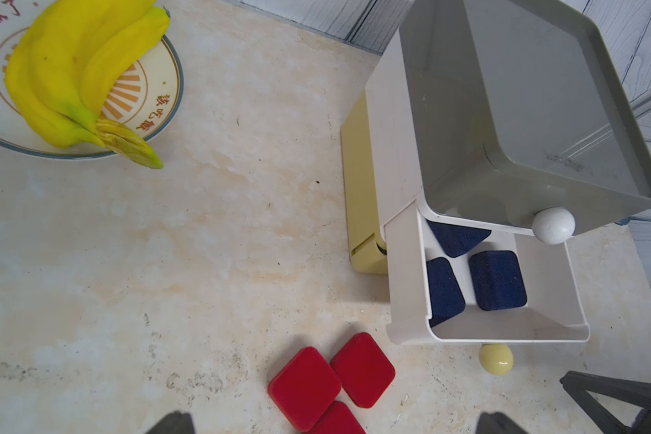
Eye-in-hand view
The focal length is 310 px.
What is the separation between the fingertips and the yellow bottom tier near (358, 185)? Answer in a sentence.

It's 293 mm.

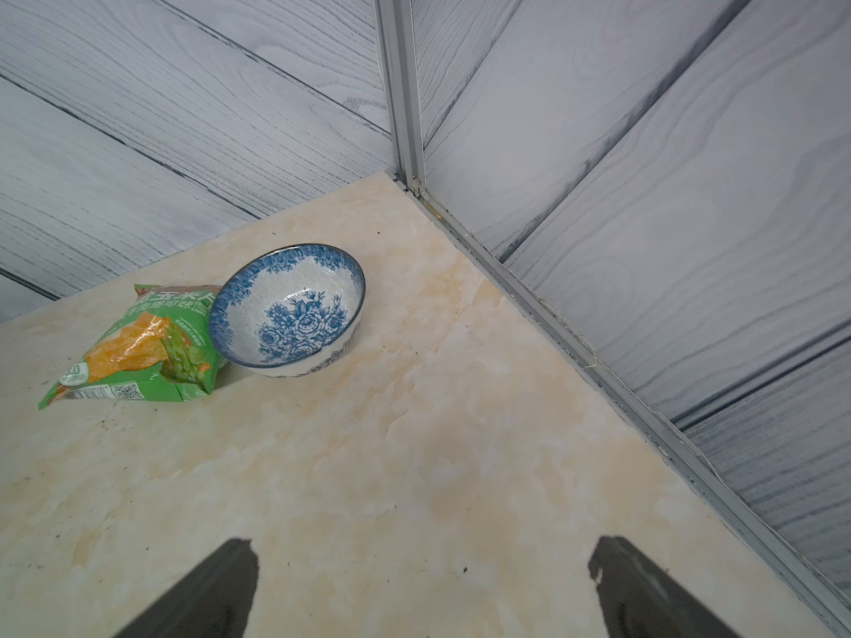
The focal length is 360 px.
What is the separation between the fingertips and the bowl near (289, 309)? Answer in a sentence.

It's 259 mm.

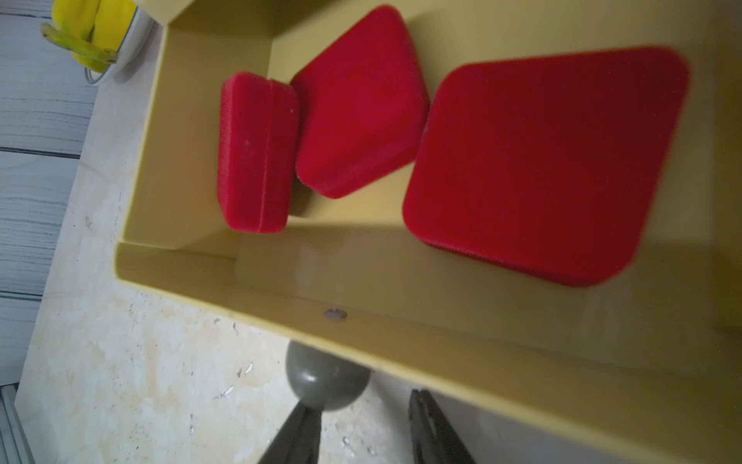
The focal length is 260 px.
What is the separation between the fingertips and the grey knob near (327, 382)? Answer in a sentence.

It's 30 mm.

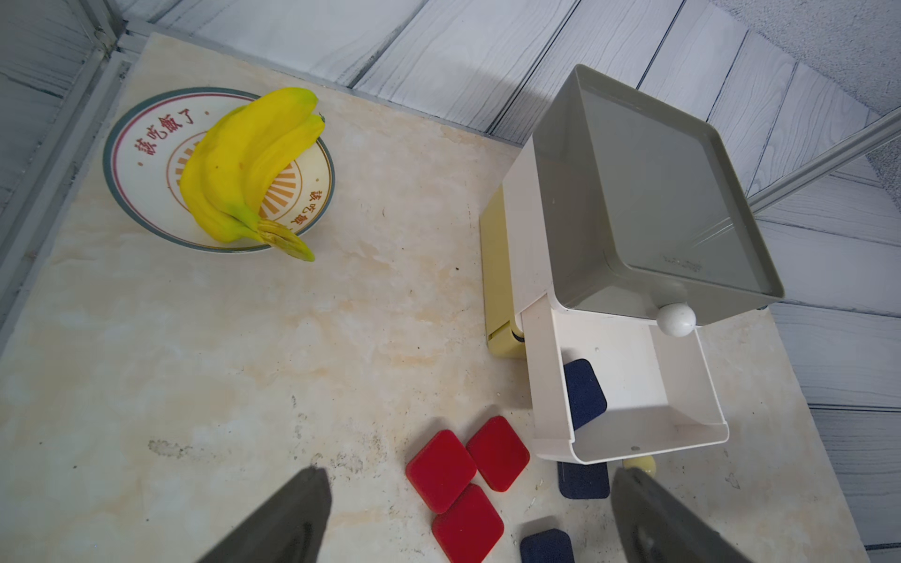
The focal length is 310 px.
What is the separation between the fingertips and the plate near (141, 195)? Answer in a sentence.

It's 396 mm.

